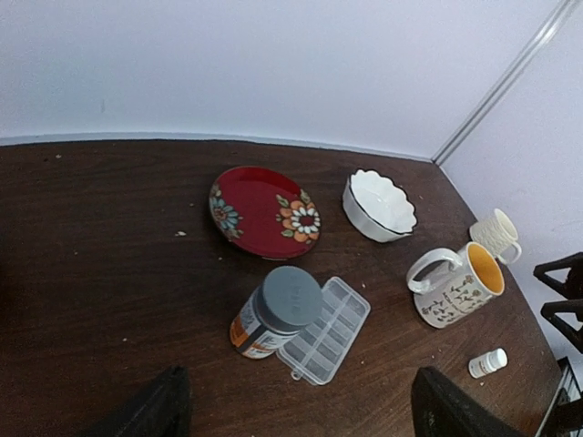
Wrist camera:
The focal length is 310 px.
Query: Is the spot at 543,198 more remote from the camera than the spot at 247,329? Reply YES or NO.
Result: YES.
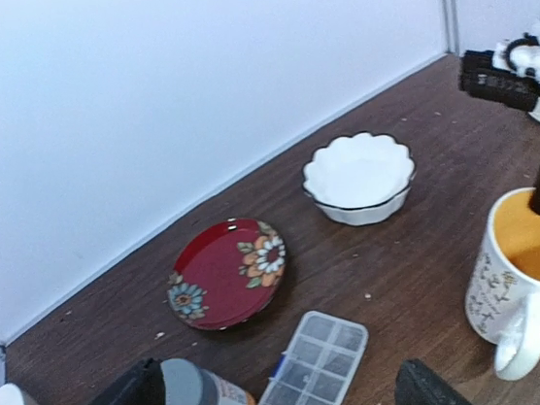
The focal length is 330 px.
Query: Is the spot at 340,104 more remote from the camera than the spot at 175,264? Reply YES or NO.
Result: YES.
